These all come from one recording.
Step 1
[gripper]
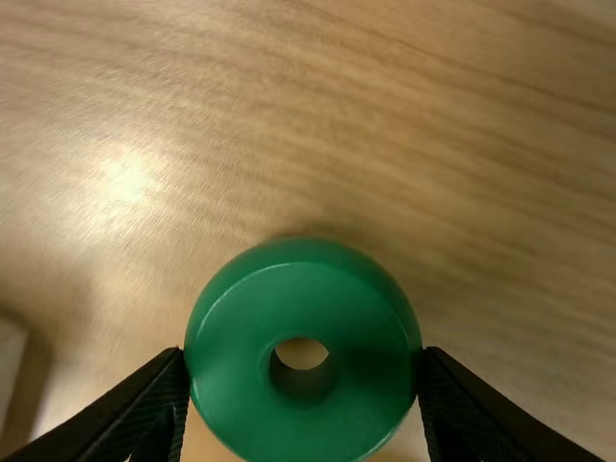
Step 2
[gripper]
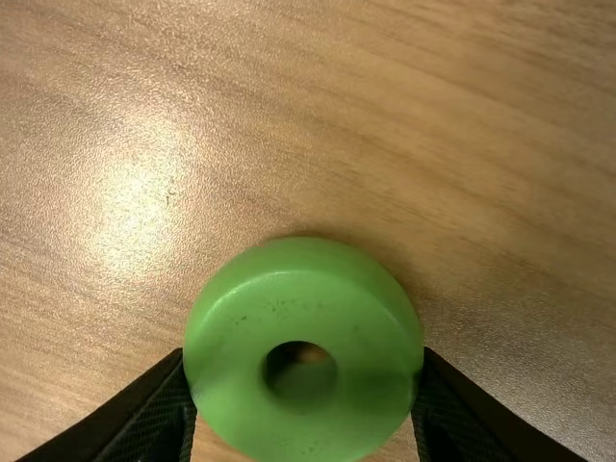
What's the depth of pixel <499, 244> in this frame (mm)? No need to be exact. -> 86 mm.
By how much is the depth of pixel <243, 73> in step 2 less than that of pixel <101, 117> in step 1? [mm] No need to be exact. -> 20 mm.
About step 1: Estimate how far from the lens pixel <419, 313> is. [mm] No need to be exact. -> 113 mm.
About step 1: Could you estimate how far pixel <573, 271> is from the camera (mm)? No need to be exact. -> 109 mm.
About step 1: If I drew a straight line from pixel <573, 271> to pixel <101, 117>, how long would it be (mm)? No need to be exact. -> 142 mm.
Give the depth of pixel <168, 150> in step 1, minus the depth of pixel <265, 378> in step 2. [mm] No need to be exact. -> 22 mm.
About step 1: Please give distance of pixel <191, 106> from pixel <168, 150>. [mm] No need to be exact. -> 14 mm.
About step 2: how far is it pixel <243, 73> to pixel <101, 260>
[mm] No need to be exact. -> 59 mm.
